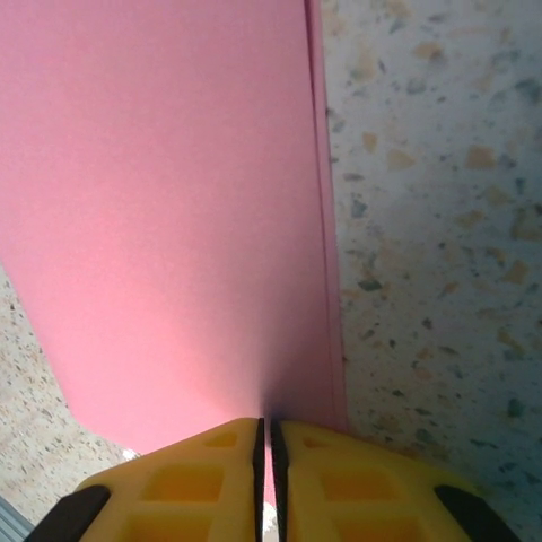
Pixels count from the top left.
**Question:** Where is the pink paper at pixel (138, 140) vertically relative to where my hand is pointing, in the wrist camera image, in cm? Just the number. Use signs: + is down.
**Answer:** -5.9

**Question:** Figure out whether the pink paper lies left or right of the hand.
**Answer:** left

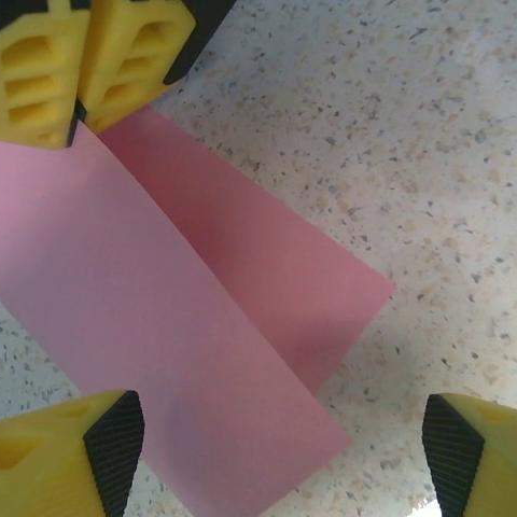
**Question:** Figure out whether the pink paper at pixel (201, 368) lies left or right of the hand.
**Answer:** left

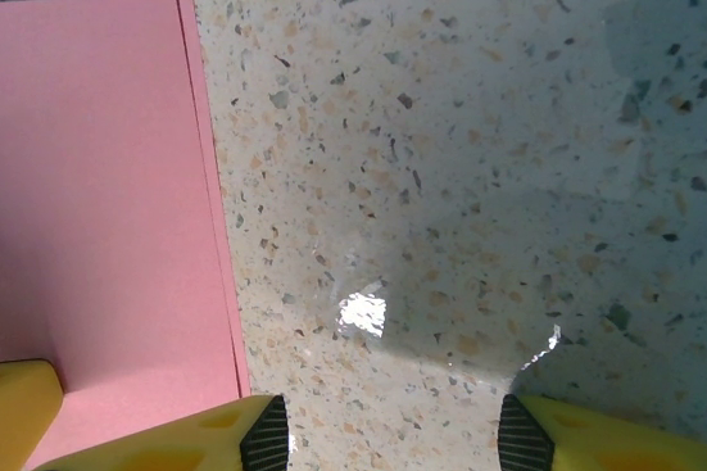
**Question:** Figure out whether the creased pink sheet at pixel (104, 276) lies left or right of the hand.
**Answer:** left

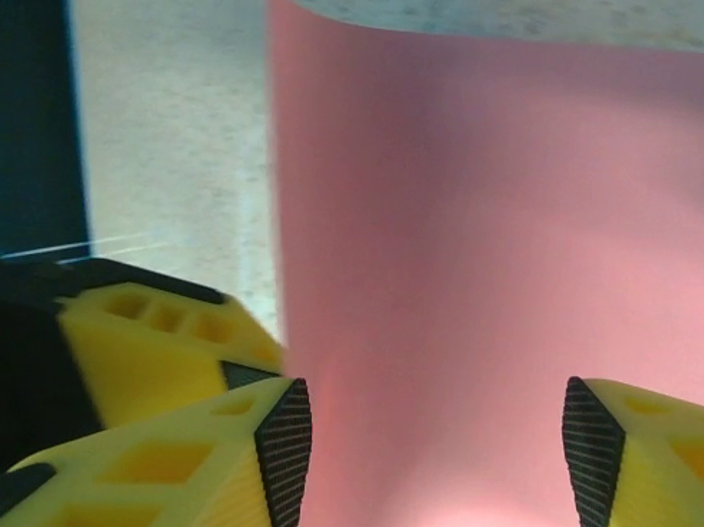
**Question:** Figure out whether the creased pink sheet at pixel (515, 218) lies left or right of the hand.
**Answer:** right

